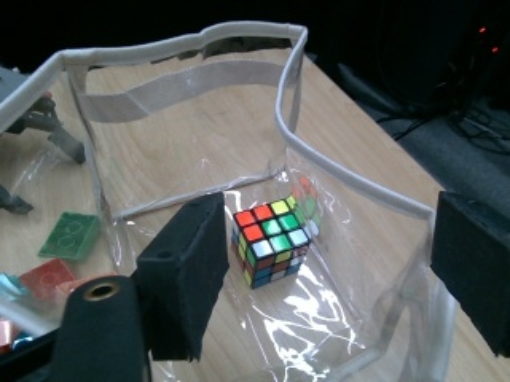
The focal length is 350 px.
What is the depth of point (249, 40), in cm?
27.9
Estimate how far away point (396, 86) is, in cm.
171.1
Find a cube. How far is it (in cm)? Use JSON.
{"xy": [270, 237], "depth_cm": 31.5}
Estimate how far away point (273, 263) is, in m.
0.320
